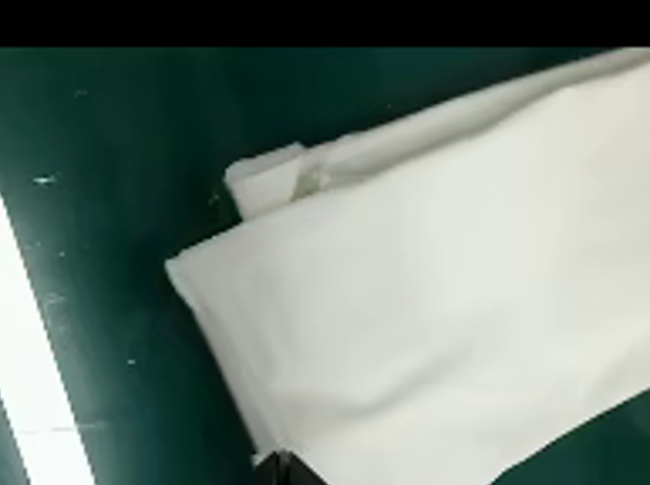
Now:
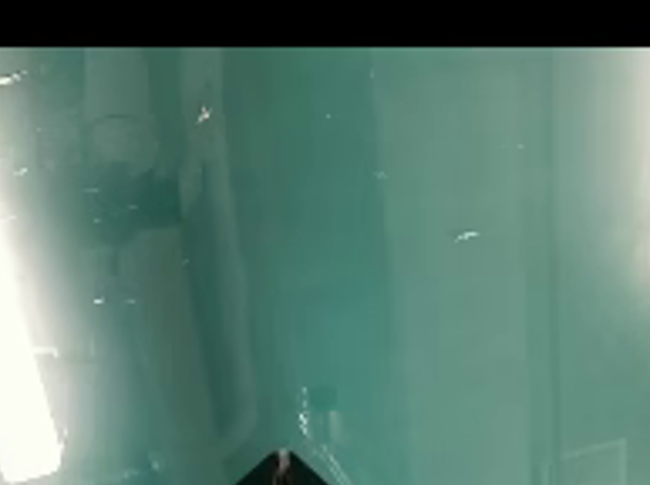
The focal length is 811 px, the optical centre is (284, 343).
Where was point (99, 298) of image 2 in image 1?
[133, 358]
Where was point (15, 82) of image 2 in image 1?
[54, 178]
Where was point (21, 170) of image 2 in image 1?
[62, 251]
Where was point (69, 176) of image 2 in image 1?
[102, 254]
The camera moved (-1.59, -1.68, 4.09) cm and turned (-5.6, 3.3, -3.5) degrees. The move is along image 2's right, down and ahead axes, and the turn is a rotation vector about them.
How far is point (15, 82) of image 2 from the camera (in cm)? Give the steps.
Same point in image 1: (54, 178)
Lens distortion: small
Corrected for the turn = (54, 178) rotated by (5.6, -3.3, 3.5) degrees = (9, 74)
Shift in y = 74 − 82 = -8 px, too small to triangulate
Estimated depth ≈ 32.4 cm
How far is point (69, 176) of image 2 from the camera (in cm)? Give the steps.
Same point in image 1: (102, 254)
Lens distortion: small
Corrected for the turn = (102, 254) rotated by (5.6, -3.3, 3.5) degrees = (57, 158)
Shift in y = 158 − 176 = -18 px
Pixels from centre = 158 − 343 = -185 px
Depth = (focal length × move down − pixels from centre × move ahead) / shift = (811 × (-1.68) − (-185) × 4.09) / (-18) = (-1362.48 − (-756.65)) / (-18) = -605.83 / (-18) = 33.7 cm
